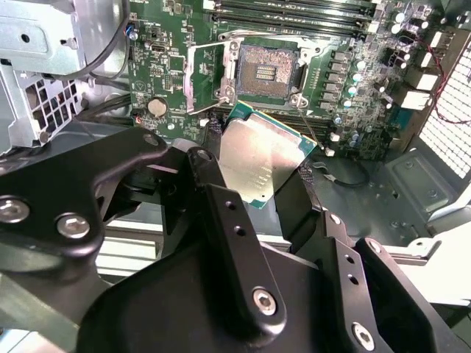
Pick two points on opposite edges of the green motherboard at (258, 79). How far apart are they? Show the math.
Actual size ≈ 30.7 cm
Endpoints: (130, 79), (438, 79)
Apparent size = 438 - 130 = 308 px
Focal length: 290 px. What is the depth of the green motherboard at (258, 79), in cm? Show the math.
Depth = focal length * actual size / apparent size = 290 * 30.7 / 308 = 28.9 cm
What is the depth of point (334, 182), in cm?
32.3
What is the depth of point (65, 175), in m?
0.07
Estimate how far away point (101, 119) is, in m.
0.35
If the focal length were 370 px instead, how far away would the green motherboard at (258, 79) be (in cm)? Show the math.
Depth = focal length * actual size / apparent size = 370 * 30.7 / 308 = 36.9 cm
